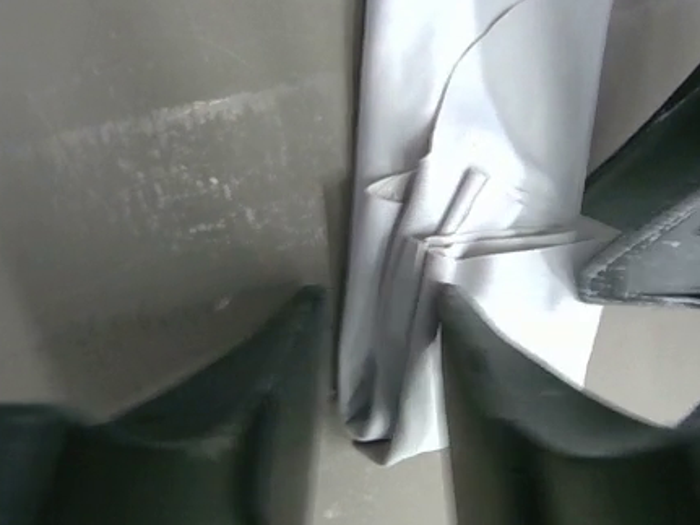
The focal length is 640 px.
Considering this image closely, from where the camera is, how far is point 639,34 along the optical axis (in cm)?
22.2

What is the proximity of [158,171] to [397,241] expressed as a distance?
2.25 inches

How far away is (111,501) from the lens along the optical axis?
0.134 feet

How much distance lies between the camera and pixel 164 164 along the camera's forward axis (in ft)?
0.418

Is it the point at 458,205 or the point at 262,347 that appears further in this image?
the point at 458,205

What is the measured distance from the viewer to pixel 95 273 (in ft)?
0.404

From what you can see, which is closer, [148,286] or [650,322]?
[148,286]

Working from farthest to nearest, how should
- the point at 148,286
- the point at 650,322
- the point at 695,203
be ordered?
the point at 650,322 → the point at 695,203 → the point at 148,286

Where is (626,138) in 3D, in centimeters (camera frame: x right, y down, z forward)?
(10.1, -4.5, 22.6)

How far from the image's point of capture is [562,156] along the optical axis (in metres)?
0.178

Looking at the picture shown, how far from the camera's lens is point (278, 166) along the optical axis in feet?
0.469

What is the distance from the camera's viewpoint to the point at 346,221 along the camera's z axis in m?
0.157

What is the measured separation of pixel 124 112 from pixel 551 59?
4.44 inches

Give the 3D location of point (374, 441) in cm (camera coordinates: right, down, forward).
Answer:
(0.6, 4.5, 16.5)

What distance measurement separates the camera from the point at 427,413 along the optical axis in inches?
6.29

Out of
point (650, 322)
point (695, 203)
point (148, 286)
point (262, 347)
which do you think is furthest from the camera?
point (650, 322)

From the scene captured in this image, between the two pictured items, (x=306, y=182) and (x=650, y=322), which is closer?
(x=306, y=182)

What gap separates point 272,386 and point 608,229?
5.64 inches

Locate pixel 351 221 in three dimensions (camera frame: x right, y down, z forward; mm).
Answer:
(1, -10, 156)

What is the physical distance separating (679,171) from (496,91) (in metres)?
0.069

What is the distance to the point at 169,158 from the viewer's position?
12.8 centimetres

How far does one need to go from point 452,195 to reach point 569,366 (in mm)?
72

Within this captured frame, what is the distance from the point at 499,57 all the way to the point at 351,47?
40mm
